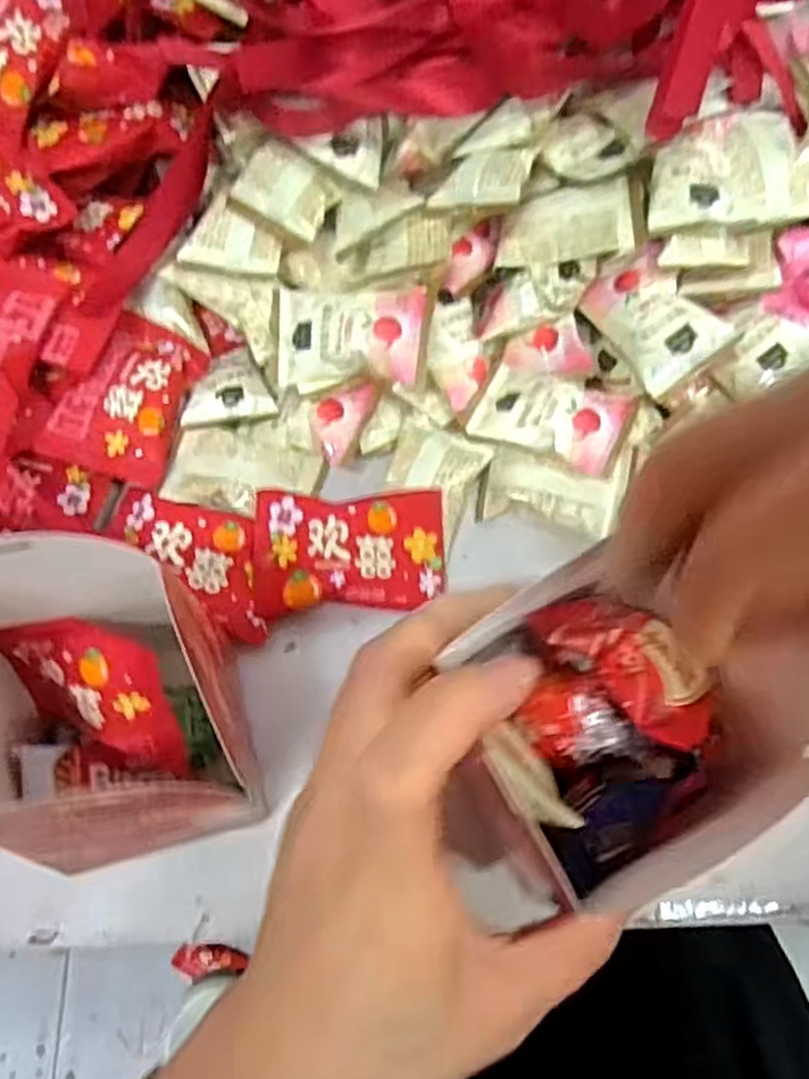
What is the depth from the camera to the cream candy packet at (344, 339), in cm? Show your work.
Opposite edges: (278, 336), (425, 336)
True size parallel to the image plane ≈ 6.3 cm
Size in pixels = 425 - 278 = 147 px
Focal length ≈ 800 px
Distance = focal length × true size / size in pixels = 800 × 6.3 / 147 = 34.3 cm
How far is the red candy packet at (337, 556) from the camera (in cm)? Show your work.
Opposite edges: (253, 554), (445, 554)
True size parallel to the image plane ≈ 8.2 cm
Size in pixels = 445 - 253 = 192 px
Distance = focal length × true size / size in pixels = 800 × 8.2 / 192 = 34.2 cm
